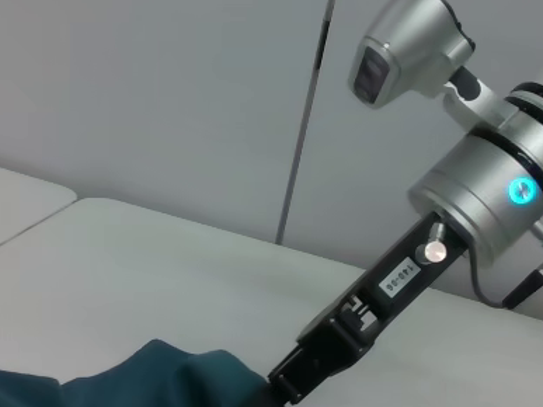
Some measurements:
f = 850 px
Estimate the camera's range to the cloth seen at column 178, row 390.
50.0cm
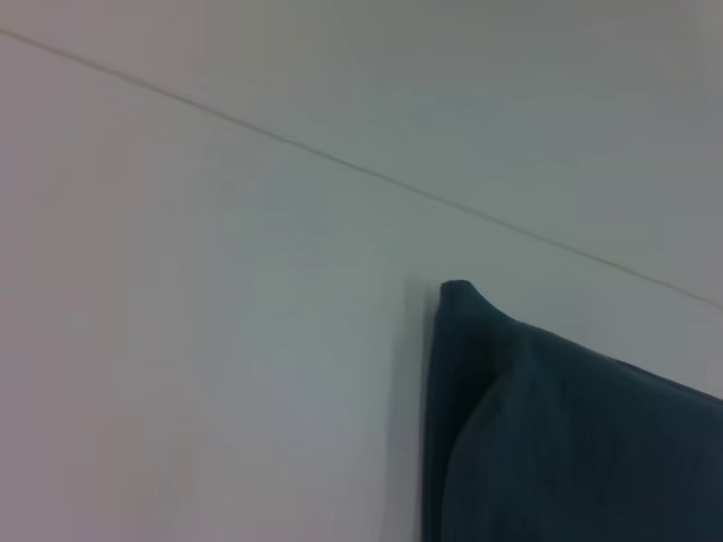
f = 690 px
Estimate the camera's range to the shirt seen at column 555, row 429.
26.1cm
